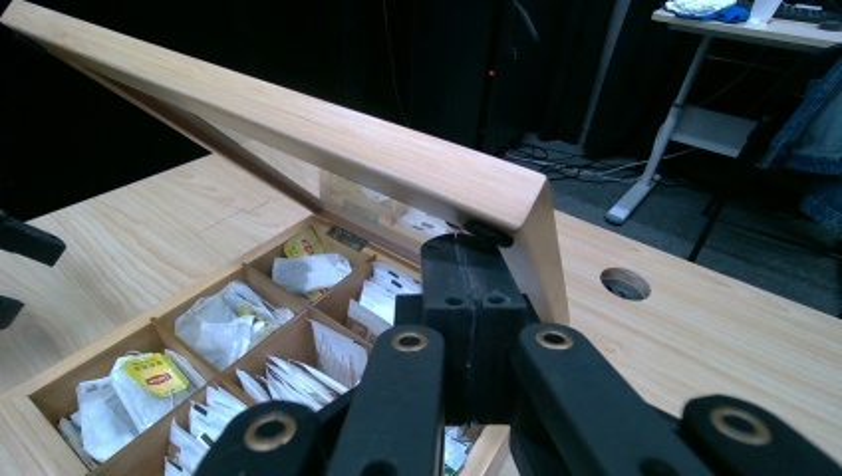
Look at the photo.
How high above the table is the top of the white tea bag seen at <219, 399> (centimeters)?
about 7.3 cm
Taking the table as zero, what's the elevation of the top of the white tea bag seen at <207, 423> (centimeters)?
about 7.0 cm
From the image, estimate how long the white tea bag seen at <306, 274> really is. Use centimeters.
about 5.7 cm
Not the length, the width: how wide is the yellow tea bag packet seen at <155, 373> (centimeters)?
about 2.0 cm
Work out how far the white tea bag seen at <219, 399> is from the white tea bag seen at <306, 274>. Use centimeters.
about 11.9 cm
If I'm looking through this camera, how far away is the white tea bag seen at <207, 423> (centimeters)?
about 22.3 cm
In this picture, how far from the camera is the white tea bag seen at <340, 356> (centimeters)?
about 28.2 cm
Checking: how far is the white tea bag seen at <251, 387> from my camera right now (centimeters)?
about 24.1 cm
